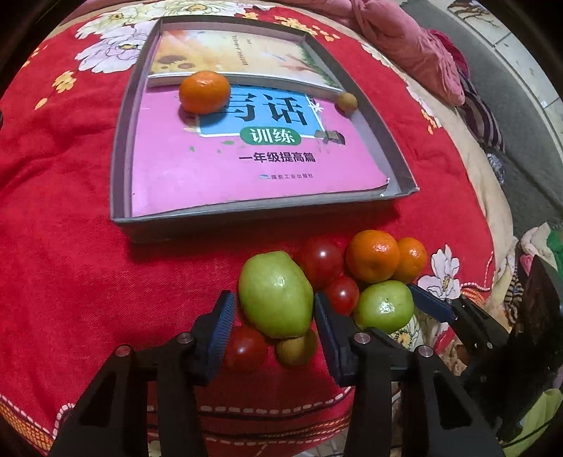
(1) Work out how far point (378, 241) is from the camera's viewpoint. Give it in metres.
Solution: around 0.142 m
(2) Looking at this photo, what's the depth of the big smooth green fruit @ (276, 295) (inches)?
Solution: around 4.1 in
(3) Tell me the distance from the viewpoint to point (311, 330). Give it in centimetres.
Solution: around 11.8 cm
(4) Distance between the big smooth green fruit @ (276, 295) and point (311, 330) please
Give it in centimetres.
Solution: around 3.6 cm
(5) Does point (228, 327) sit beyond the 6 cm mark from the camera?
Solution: yes
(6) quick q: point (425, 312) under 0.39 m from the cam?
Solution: yes
